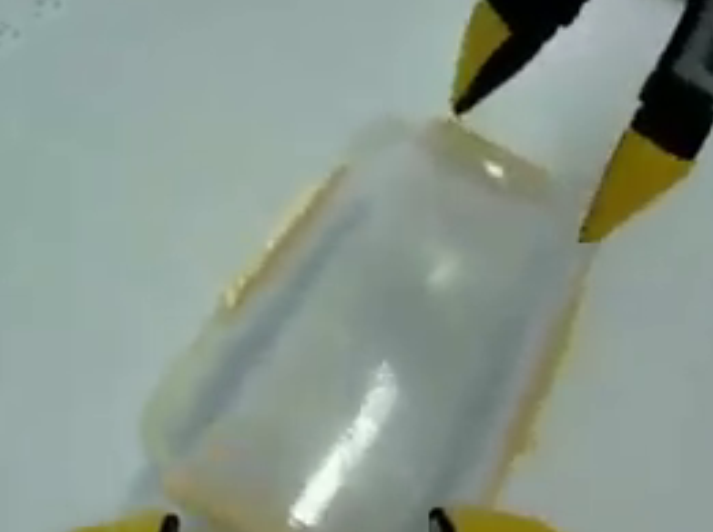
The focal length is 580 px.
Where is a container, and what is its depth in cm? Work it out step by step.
Pixel: (359, 391)
Opposite edges: (251, 270), (528, 441)
Apparent size = sqrt((528 - 251)^2 + (441 - 270)^2) = 326 px
True size ≈ 15.2 cm
Depth = focal length * true size / apparent size = 580 * 15.2 / 326 = 27.0 cm
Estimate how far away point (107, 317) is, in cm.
25.8
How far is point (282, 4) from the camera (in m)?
0.393
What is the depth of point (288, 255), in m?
0.284
